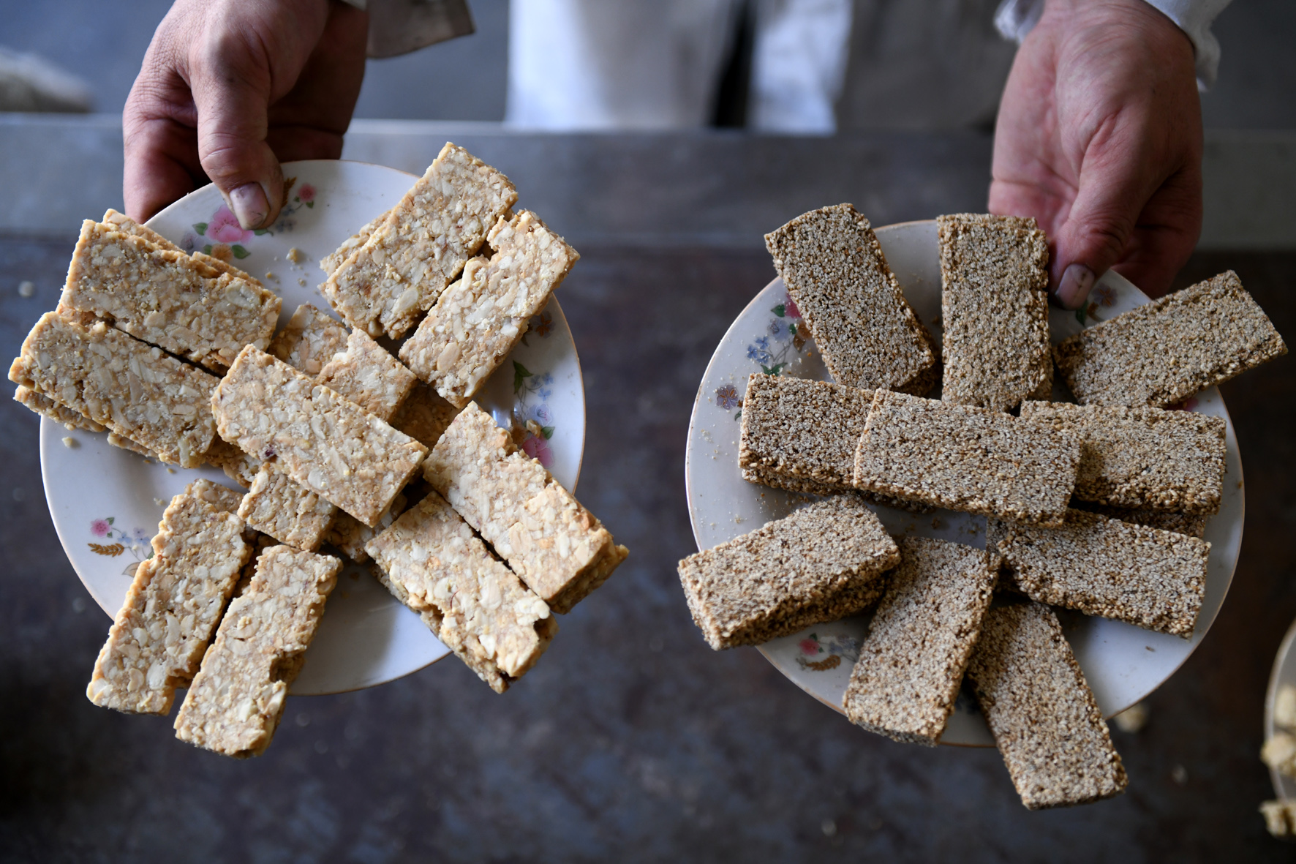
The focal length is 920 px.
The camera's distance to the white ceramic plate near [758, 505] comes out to 334mm.
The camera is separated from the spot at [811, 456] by 322mm.
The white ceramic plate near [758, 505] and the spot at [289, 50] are 245mm apart.
